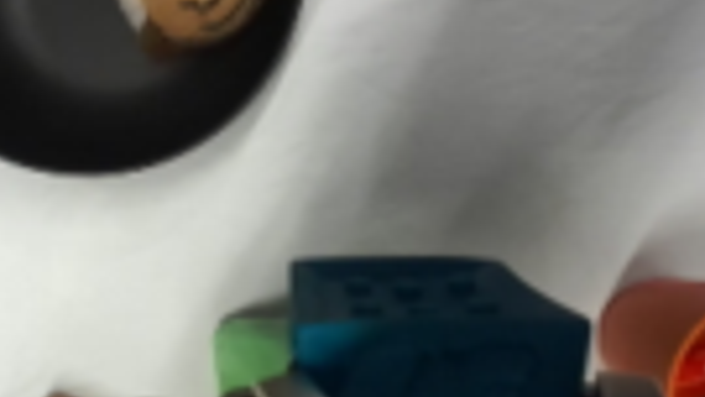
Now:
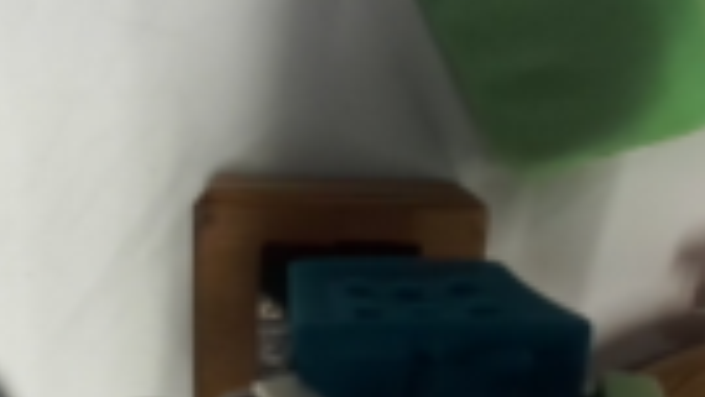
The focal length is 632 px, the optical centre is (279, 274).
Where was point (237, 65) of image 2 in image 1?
[94, 332]
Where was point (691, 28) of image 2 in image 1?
out of view
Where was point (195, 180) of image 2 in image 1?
[42, 388]
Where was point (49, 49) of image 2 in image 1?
out of view
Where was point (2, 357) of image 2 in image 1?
out of view
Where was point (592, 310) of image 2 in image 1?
out of view
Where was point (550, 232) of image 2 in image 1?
out of view
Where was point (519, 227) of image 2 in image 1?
out of view
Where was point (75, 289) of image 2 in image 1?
out of view
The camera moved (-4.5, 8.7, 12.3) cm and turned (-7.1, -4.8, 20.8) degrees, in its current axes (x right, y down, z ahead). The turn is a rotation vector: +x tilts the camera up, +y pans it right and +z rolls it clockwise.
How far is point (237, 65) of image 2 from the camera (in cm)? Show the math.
Match in image 1: (94, 332)
Lens distortion: small
With the camera's turn undone = (94, 332) rotated by (7.1, 4.8, -20.8) degrees = (168, 306)
Disparity in y = 306 − 65 = 241 px
Pixels from centre = 306 − 274 = 32 px
Depth = (focal length × move down − pixels from centre × move ahead) / disparity = (632 × 8.7 − 32 × 12.3) / 241 = (5498.4 − 393.6) / 241 = 5104.8 / 241 = 21.2 cm
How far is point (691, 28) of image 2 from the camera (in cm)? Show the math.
Match in image 1: out of view, so can't triangulate
Estimated depth ≈ 16.3 cm
